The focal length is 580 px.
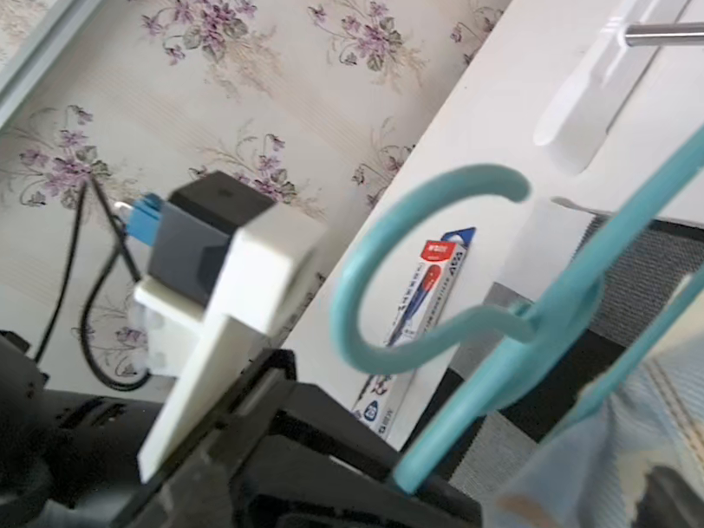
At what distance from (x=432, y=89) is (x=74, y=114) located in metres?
0.433

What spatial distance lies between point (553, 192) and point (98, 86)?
0.498 metres

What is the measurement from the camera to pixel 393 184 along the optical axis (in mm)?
731

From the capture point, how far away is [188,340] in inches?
7.87

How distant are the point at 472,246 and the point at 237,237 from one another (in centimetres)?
38.8

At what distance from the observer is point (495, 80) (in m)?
0.649

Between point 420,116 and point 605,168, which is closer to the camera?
point 605,168

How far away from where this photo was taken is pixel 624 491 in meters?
0.249

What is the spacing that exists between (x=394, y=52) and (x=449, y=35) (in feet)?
0.276

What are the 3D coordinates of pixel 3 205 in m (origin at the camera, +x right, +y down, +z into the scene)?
(-0.365, -0.065, 0.663)

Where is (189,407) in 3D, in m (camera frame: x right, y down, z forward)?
(-0.050, 0.040, 0.203)

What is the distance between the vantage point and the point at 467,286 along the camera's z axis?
20.27 inches

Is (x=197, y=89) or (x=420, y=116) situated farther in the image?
(x=420, y=116)

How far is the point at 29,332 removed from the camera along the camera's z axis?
2.337ft

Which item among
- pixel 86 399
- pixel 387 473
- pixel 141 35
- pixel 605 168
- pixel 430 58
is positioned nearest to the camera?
pixel 387 473

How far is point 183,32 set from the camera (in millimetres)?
662

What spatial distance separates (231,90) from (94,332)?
0.306m

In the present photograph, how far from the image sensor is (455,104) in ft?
2.277

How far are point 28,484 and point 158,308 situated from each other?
0.268ft

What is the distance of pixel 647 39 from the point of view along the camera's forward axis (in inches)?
16.83

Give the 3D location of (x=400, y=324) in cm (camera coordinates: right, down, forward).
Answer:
(4.8, 4.8, 54.5)

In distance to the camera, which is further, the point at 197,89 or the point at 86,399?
the point at 197,89

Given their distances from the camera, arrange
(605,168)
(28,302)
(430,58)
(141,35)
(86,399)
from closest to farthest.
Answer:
(86,399) → (605,168) → (141,35) → (28,302) → (430,58)
